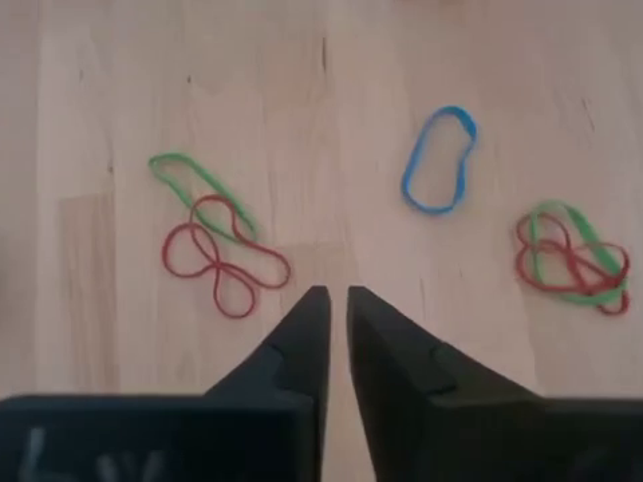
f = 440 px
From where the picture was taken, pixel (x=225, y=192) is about 0.255 meters away.
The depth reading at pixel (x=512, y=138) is 0.284 meters.
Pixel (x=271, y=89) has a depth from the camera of 0.273 meters.
